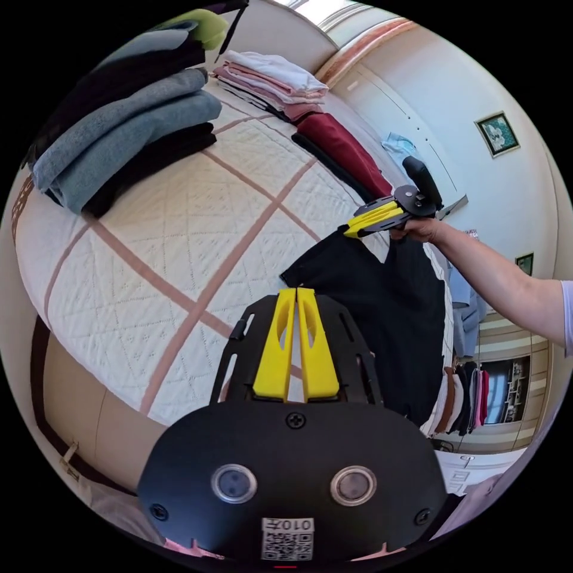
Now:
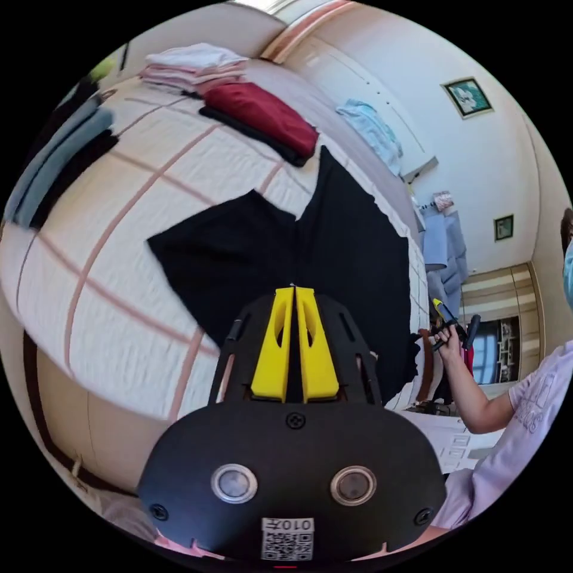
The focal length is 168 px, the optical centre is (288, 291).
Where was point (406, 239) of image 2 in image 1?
[442, 282]
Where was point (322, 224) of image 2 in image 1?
[395, 274]
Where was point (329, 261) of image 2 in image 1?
[399, 308]
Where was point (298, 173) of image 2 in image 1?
hidden
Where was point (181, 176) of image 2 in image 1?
[298, 213]
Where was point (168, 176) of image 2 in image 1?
[286, 208]
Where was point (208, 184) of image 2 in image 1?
[322, 227]
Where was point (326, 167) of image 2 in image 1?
hidden
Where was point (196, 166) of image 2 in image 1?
[308, 203]
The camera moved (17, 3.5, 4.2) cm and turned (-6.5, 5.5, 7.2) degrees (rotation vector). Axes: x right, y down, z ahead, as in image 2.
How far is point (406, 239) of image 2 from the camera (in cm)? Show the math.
Same point in image 1: (442, 282)
Lens distortion: too large to triangulate
Depth ≈ 79.0 cm
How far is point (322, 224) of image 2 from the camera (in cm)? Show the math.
Same point in image 1: (395, 274)
Lens distortion: too large to triangulate
Depth ≈ 39.9 cm
